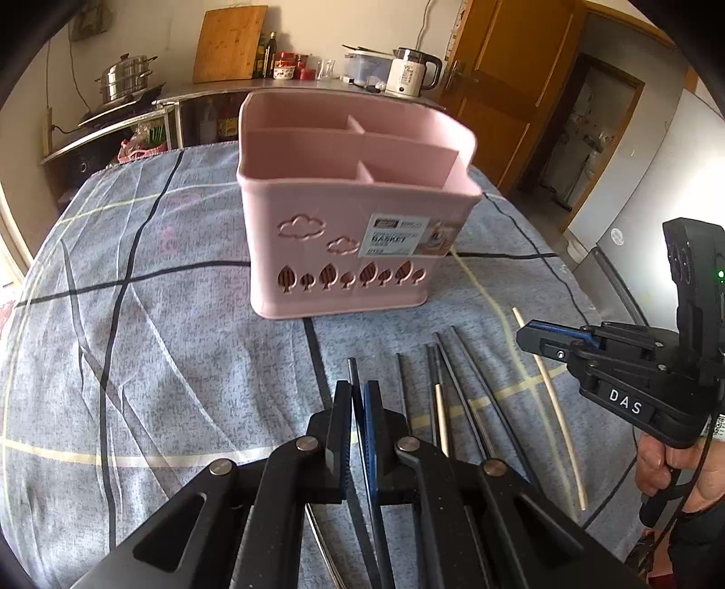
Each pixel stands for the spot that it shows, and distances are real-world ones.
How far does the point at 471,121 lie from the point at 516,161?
0.487 metres

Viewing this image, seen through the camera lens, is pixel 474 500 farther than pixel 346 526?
No

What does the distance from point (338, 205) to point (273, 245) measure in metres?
0.043

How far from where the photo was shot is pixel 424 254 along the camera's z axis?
18.9cm

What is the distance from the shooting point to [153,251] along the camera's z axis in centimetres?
20.7

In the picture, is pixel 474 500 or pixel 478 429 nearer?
pixel 474 500

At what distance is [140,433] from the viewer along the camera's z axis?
0.125m

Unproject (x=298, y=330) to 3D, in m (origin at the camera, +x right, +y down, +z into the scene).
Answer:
(-0.043, 0.010, 0.196)

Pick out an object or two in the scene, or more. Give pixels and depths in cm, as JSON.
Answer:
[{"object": "black chopstick", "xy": [351, 364], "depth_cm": 18.3}, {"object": "pale wooden chopstick", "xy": [557, 410], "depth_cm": 19.3}, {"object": "pink divided basket", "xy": [354, 245], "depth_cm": 16.5}, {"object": "blue-grey checked cloth", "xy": [136, 317], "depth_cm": 16.8}]

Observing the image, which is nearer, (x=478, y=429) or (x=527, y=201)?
(x=478, y=429)

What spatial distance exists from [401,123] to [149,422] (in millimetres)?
280

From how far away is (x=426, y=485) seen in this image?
61 mm

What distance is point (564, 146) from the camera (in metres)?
2.127

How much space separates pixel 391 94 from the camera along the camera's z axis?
86.0 cm

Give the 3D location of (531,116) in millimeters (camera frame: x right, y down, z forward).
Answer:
(1010, -1179, 1076)

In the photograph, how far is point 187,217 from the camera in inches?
9.45

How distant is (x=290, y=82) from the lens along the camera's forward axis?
855 millimetres

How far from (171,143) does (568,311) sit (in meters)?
1.299
